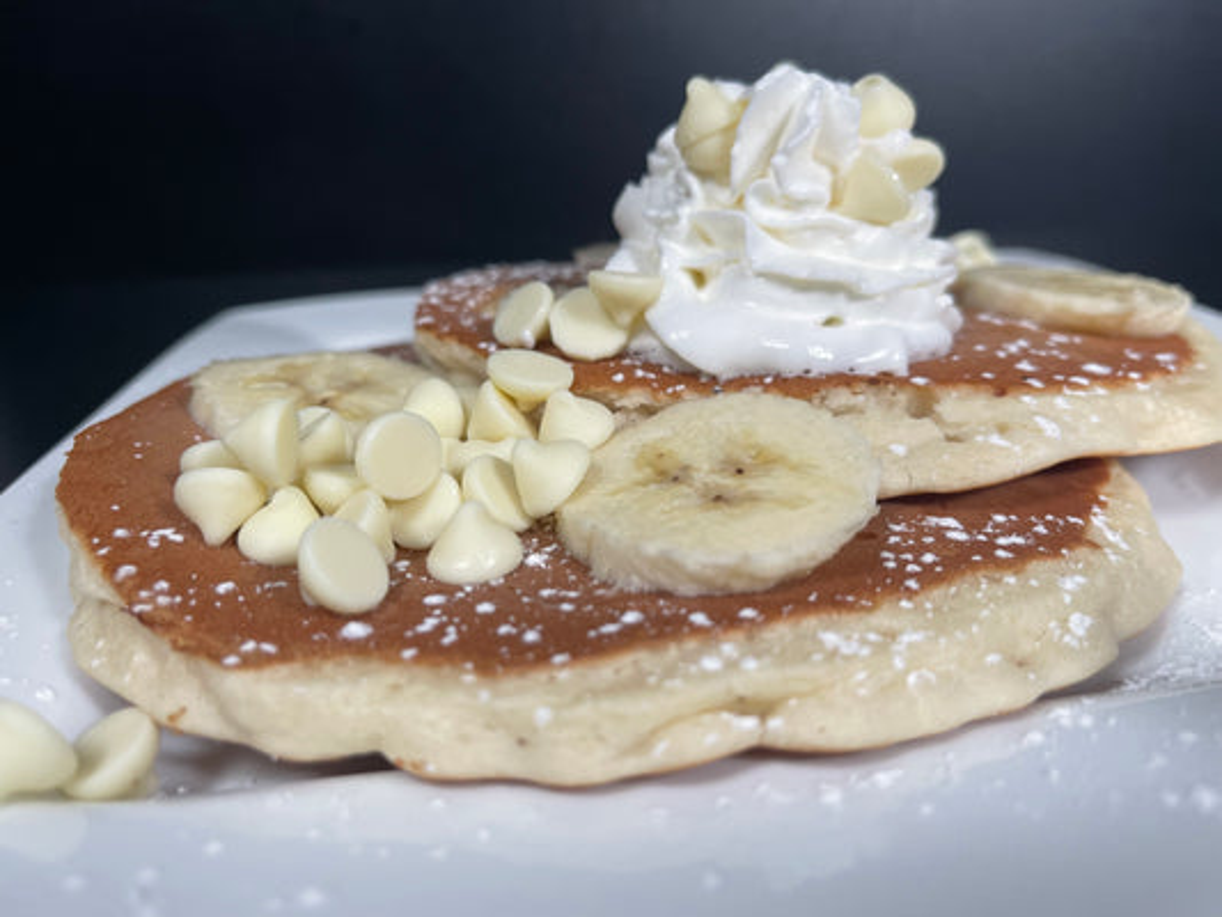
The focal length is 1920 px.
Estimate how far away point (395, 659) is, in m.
0.17
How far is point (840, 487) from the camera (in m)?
0.19
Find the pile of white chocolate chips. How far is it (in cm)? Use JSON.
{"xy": [395, 477], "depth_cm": 18.5}
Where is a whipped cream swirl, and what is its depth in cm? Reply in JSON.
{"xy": [787, 239], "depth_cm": 21.6}
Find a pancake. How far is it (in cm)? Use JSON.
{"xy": [599, 643], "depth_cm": 17.2}
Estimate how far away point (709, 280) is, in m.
0.22
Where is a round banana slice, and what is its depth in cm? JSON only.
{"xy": [721, 496], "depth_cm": 18.6}
